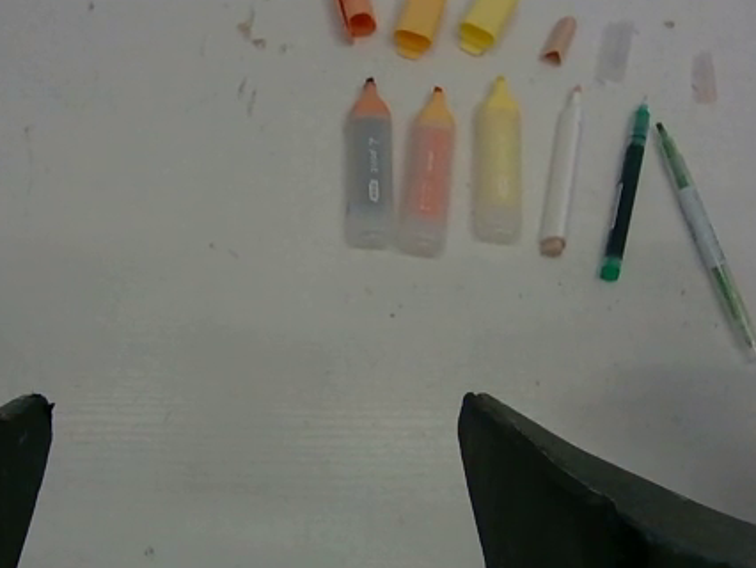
**Question:** Does the straight-line distance between the gripper's fingertips and the dark green pen at pixel (632, 162) exceed 50 cm?
(a) No (b) Yes
**Answer:** a

**Question:** To back the gripper away from the white pen at pixel (568, 130) along the image's horizontal axis, should it move left or right?
(a) left (b) right
**Answer:** a

**Question:** Someone wants to drag the thin green pen at pixel (694, 215) to the white pen at pixel (568, 130). Do they drag it right or left in the picture?
(a) left (b) right
**Answer:** a

